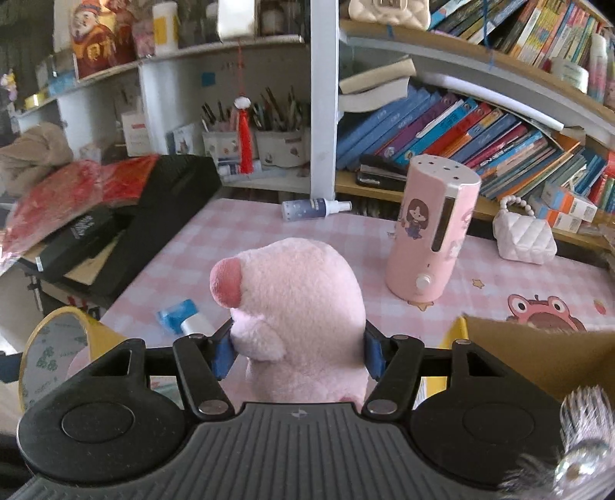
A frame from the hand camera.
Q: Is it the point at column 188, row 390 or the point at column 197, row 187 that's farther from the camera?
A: the point at column 197, row 187
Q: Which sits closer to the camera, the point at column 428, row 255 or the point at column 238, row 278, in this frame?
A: the point at column 238, row 278
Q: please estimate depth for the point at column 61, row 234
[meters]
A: ~0.361 meters
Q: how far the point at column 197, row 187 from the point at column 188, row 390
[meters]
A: ~0.499 meters
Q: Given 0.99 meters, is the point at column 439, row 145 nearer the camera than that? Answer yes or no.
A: yes
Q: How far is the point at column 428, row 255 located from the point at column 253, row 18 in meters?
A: ~0.390 meters
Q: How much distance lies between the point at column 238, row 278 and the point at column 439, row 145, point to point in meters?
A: ~0.496 meters
